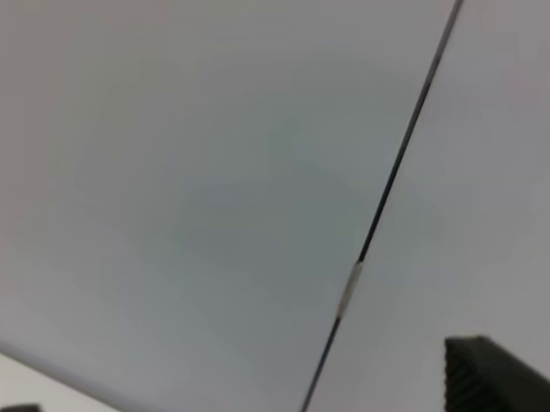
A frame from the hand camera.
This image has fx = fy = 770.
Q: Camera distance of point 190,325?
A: Roughly 56.4 centimeters from the viewpoint.
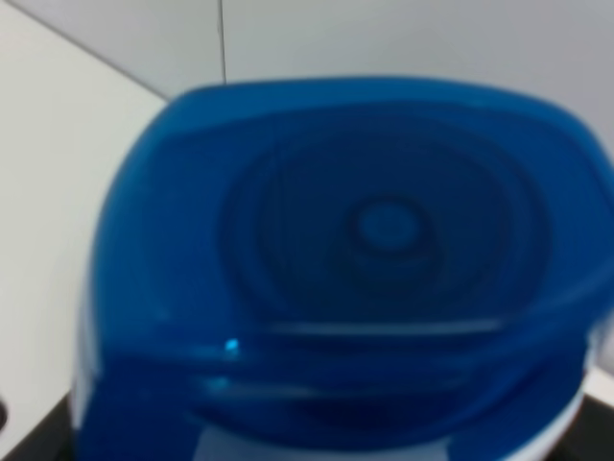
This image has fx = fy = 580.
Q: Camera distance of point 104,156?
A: Roughly 53.3 centimeters from the viewpoint.
